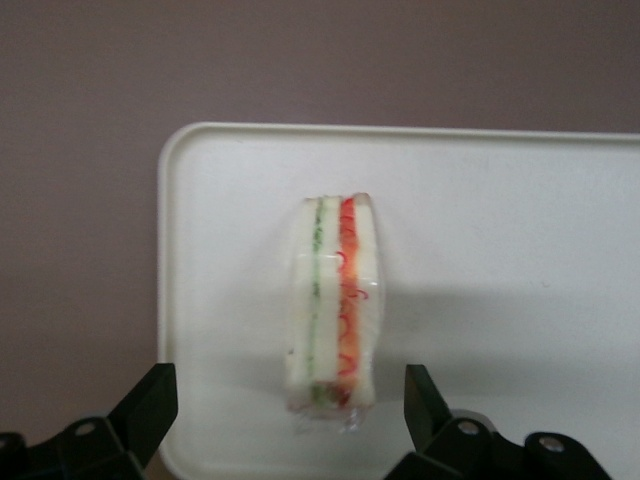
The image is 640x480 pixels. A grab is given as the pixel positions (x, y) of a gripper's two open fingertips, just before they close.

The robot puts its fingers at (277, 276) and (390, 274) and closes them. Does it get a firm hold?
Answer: Yes

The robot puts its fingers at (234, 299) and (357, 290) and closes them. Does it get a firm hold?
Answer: No

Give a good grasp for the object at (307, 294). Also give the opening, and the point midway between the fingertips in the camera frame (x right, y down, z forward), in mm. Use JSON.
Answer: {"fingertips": [[271, 293], [396, 294]], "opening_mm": 73, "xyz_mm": [6, 29, 228]}

